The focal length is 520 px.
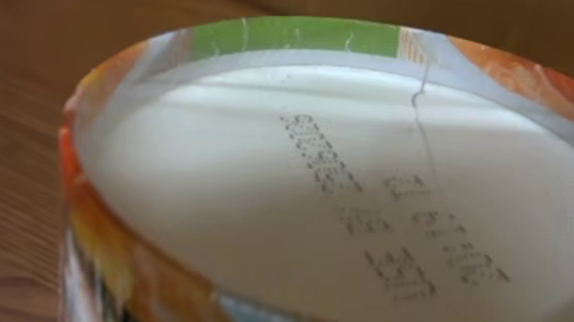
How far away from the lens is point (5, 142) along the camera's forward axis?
0.411 metres

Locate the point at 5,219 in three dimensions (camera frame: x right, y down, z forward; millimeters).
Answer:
(-200, 41, 388)

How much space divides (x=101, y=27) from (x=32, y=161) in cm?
12.3

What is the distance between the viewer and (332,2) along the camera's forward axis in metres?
0.380

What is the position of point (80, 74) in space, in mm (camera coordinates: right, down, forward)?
(-163, -70, 426)

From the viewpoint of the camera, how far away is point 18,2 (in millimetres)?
460

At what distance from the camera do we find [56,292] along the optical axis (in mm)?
365

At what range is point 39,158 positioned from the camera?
15.86 inches

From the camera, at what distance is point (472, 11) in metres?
0.315

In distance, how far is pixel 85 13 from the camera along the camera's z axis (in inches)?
17.62

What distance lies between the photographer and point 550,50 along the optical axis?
1.015 ft

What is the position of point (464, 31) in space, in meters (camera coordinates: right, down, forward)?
(0.119, -0.087, 0.333)

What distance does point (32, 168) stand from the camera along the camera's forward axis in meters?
0.400
